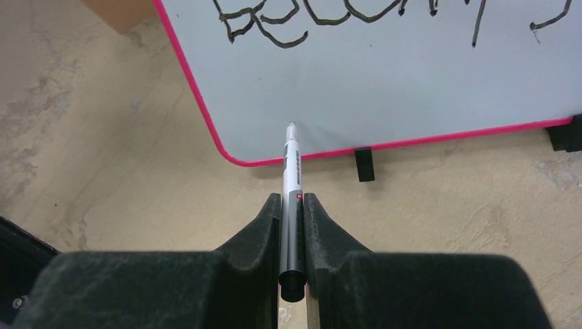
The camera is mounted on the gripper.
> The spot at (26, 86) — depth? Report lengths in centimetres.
38.8 cm
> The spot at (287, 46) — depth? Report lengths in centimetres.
20.2 cm
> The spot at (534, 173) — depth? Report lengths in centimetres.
23.9 cm
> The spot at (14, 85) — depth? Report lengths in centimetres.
39.3 cm
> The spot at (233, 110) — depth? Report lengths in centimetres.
23.8 cm
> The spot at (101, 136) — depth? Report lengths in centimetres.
34.3 cm
